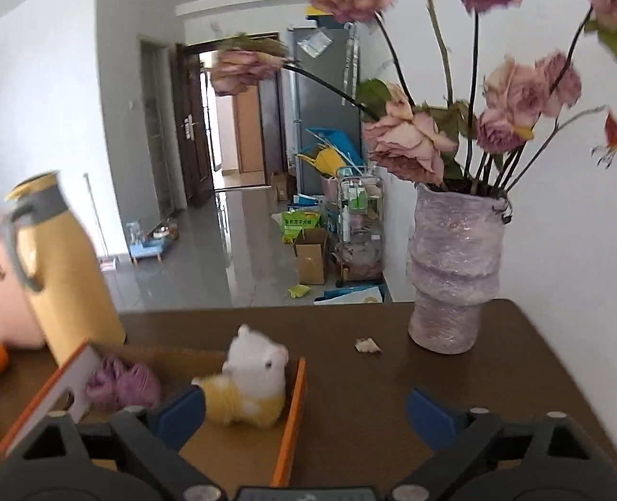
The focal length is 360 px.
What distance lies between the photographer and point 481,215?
385 millimetres

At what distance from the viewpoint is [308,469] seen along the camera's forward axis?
0.323m

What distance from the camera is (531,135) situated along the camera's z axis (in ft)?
0.888

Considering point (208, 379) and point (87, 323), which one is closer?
point (208, 379)

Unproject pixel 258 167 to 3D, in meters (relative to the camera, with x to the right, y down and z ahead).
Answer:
(-0.687, -1.172, 4.837)

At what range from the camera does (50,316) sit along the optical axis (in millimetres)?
429

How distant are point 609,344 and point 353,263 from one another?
5.989 ft

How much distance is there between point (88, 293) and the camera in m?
0.464

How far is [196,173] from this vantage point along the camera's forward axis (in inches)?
169.16

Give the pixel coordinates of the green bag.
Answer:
(301, 224)

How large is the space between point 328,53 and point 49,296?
2.806m

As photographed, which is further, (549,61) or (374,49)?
(374,49)

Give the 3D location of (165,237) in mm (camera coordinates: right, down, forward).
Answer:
(-1255, -142, 2978)

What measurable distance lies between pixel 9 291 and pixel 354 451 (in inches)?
24.13

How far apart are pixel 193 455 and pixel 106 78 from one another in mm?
2987

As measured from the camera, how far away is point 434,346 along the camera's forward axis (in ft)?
1.588

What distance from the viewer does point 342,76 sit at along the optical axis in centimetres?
267.4

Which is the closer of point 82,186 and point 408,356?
point 408,356
